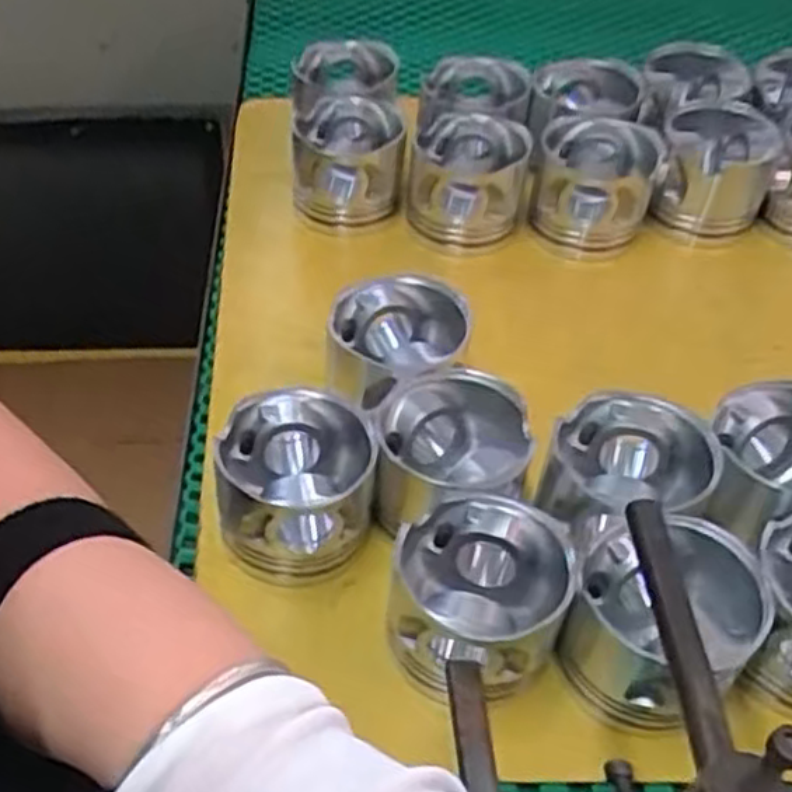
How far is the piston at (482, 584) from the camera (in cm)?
48.0
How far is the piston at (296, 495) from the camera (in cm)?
53.2
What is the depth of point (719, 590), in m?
0.439
